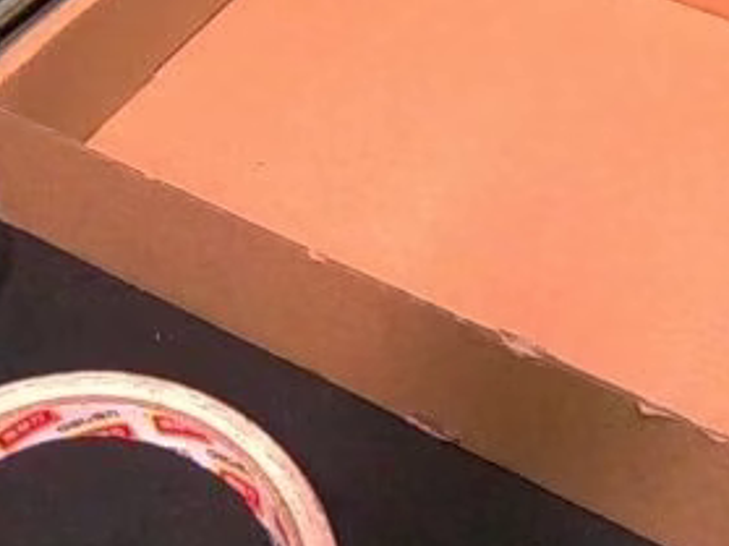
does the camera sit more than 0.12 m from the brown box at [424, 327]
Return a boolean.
True
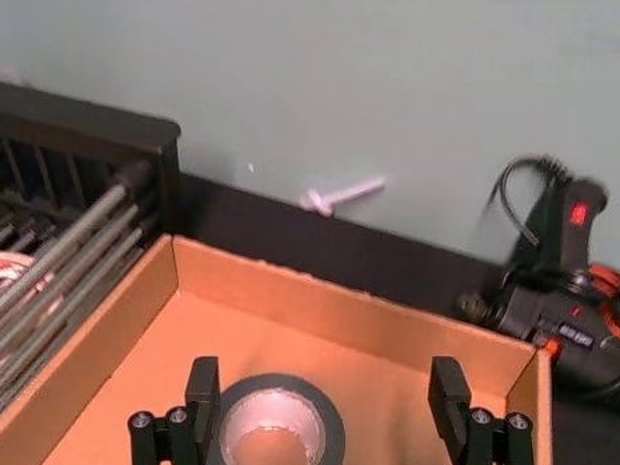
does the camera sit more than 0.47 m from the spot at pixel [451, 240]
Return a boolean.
False
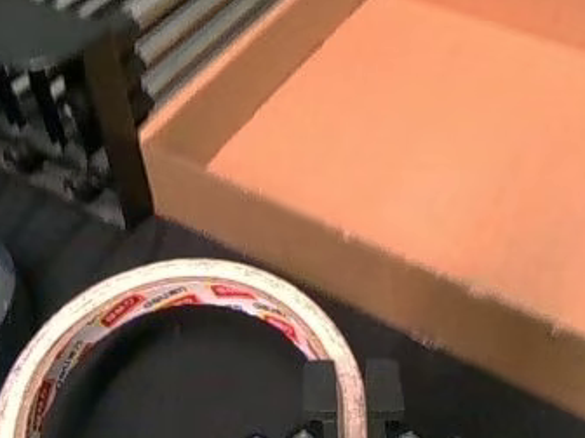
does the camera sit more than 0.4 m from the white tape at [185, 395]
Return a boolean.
False
